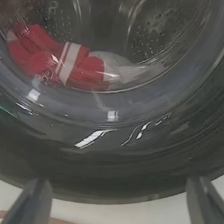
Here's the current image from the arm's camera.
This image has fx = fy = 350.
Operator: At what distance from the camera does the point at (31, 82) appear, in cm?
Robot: 47.4 centimetres
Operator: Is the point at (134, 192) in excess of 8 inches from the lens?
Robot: Yes
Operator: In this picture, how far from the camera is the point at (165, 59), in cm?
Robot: 45.6 centimetres
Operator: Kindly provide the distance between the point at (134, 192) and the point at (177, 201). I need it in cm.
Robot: 10.4 centimetres
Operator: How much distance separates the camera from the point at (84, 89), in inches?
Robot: 19.7 inches
